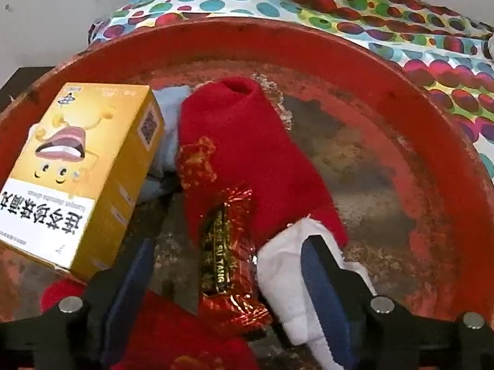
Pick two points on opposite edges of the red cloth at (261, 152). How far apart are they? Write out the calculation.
Real span: about 7.4 cm
Edge pixels: (260, 86), (263, 245)
Span in the image = sqrt((263 - 260)^2 + (245 - 86)^2) = 159 px
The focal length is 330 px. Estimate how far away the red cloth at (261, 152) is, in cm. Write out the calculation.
Depth = focal length * real span / span in the image = 330 * 7.4 / 159 = 15.4 cm
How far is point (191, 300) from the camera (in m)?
0.152
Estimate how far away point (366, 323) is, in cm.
6.8
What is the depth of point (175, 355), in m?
0.103
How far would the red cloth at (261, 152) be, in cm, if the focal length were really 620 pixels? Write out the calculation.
Depth = focal length * real span / span in the image = 620 * 7.4 / 159 = 28.9 cm
